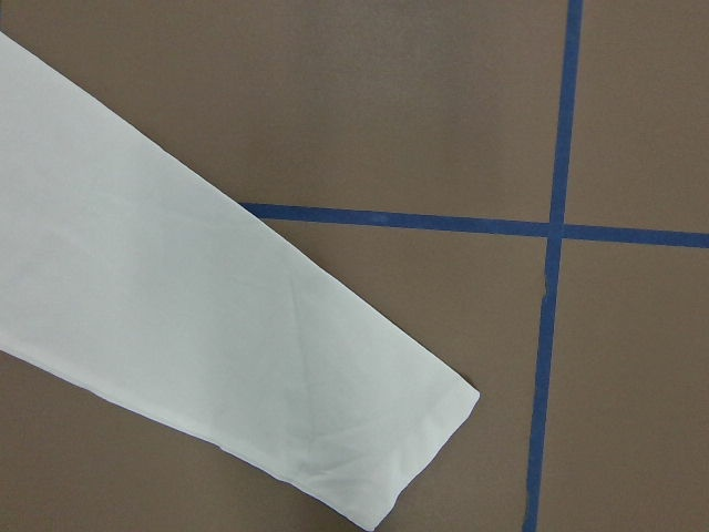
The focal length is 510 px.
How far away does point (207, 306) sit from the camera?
14.17 inches

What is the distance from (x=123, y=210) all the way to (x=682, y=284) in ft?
1.285

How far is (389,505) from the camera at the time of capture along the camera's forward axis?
360 mm

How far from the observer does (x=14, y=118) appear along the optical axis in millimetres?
356

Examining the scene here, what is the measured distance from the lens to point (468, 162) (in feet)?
1.153

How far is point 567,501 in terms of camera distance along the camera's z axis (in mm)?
360

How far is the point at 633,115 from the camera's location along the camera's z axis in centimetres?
34.8

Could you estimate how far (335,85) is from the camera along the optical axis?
1.153ft

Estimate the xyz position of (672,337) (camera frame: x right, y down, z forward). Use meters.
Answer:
(0.220, 0.051, 0.355)

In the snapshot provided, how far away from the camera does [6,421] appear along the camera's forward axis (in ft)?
1.197

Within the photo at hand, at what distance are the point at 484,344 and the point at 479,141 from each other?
140mm

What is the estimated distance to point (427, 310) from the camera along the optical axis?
1.176ft

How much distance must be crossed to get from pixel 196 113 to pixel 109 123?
0.061 metres

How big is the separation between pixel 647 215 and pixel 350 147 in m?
0.209

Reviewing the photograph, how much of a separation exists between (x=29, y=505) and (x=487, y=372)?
34.2 centimetres

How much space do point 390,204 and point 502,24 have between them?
143 mm

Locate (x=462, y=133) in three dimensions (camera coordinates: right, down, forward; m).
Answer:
(0.073, -0.090, 0.351)

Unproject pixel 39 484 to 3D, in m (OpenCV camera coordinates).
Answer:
(-0.227, 0.158, 0.366)
